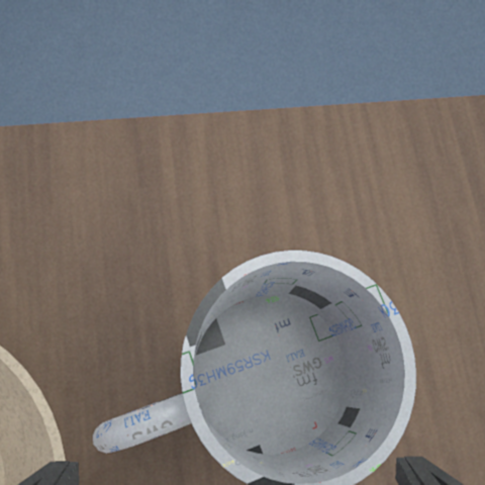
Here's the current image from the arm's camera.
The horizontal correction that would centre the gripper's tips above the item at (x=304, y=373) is 35 mm.
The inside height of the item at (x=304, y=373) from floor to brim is 63 mm.
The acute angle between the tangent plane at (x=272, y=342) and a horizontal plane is 0°.
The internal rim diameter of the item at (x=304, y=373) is 70 mm.
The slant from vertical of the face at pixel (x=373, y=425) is 0°.
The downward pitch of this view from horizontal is 73°.
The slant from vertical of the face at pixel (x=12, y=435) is 38°.
